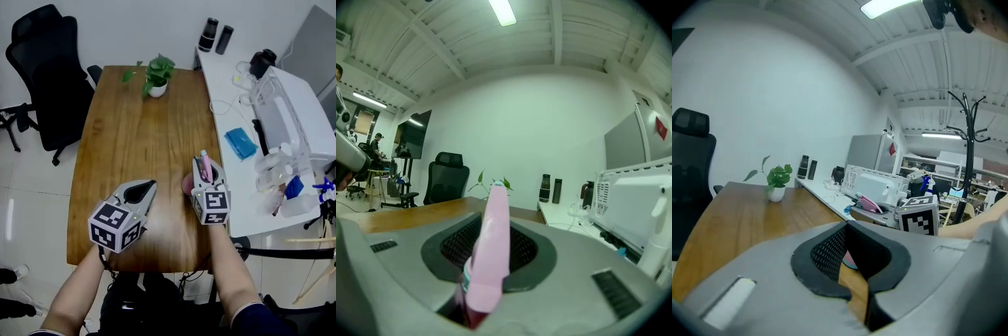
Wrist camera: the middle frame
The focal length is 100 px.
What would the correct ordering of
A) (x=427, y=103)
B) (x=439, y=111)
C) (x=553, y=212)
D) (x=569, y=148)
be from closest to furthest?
(x=553, y=212), (x=569, y=148), (x=439, y=111), (x=427, y=103)

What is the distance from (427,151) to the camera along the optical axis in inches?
55.42

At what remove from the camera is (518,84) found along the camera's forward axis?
1.124m

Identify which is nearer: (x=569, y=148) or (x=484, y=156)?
(x=569, y=148)

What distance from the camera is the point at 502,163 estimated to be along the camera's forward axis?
105.4cm

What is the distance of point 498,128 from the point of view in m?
1.111

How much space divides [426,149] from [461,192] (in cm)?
113.0

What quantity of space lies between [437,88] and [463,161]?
2131 millimetres

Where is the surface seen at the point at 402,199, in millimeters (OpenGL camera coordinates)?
(-836, -272, -562)

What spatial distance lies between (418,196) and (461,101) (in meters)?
1.866

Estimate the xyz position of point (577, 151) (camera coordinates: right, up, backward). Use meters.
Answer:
(0.727, 0.160, -0.884)

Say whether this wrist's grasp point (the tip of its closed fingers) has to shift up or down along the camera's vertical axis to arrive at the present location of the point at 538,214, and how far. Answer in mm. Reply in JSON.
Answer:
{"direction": "down", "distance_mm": 242}

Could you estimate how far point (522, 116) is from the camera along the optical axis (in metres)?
1.059

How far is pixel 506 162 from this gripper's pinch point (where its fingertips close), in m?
0.948

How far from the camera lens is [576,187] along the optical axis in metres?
0.851

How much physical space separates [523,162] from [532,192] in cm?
30.3

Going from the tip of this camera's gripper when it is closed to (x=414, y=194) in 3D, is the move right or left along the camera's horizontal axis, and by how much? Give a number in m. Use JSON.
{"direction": "left", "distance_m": 0.809}

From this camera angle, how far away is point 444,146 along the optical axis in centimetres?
130.3

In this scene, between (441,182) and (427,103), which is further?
(427,103)

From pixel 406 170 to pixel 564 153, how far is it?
8.538 ft

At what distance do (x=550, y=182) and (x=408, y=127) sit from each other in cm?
213.1

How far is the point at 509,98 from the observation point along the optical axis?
44.45 inches

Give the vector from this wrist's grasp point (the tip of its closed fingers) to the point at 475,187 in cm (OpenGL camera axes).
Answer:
(-30.4, -18.2, -99.4)

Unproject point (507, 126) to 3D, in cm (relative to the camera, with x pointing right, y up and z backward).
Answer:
(4.8, 46.7, -108.9)

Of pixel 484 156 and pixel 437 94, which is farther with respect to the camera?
pixel 437 94

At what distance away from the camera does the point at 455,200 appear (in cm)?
59.9

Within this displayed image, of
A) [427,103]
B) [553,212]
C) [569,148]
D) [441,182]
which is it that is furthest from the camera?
[427,103]
